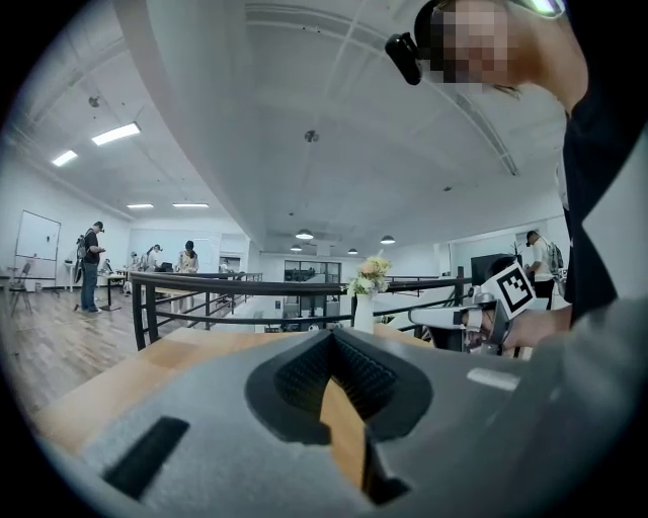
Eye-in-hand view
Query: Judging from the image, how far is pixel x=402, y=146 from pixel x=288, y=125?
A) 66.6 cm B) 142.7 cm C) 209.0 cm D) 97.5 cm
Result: C) 209.0 cm
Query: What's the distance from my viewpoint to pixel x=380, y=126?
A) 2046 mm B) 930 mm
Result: A) 2046 mm
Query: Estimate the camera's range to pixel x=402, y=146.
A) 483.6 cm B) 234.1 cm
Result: B) 234.1 cm
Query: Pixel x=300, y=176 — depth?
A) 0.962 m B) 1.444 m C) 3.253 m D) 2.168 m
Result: C) 3.253 m
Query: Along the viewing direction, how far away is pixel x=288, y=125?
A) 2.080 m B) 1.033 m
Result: A) 2.080 m
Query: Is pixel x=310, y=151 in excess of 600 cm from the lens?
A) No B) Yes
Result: A) No
